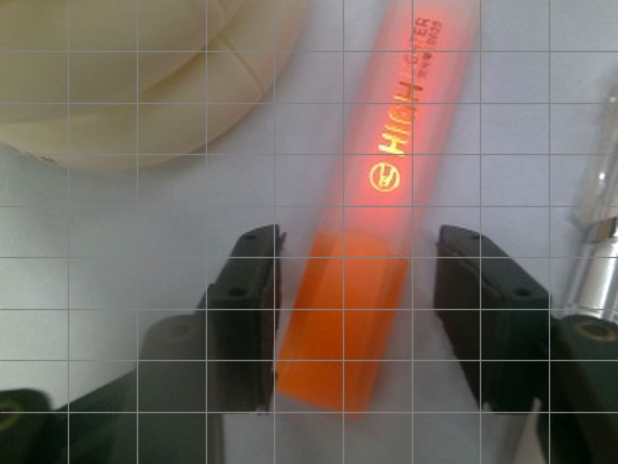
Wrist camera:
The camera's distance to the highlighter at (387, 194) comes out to 101 mm.
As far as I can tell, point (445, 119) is 104 mm from the camera.
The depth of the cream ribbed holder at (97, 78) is 75 mm.
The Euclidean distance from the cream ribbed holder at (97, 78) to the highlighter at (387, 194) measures 65 mm.
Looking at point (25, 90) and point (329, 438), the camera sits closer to point (25, 90).
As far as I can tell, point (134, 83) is 81 mm from the camera.
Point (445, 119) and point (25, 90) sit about 89 mm from each other.
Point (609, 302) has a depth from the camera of 96 mm.
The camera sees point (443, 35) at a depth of 104 mm.
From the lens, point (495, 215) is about 110 mm away.
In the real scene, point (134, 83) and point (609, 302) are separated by 114 mm, point to point.
